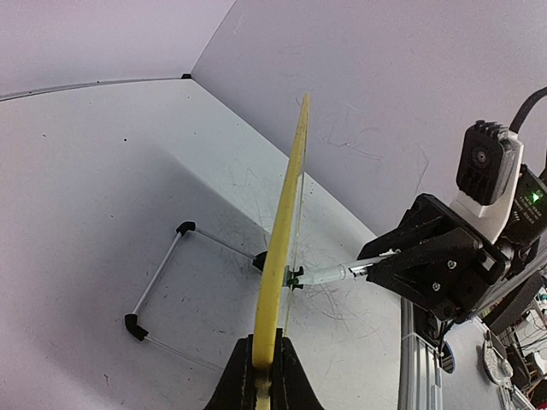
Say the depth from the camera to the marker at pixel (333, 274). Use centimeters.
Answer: Looks like 16.0 centimeters.
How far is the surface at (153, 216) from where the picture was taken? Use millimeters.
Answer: The surface at (153, 216) sits about 327 millimeters away.
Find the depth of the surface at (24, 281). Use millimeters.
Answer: The camera is 181 millimeters from the surface at (24, 281).
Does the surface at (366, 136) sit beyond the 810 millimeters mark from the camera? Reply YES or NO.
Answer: NO
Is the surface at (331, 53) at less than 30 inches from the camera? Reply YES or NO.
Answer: YES
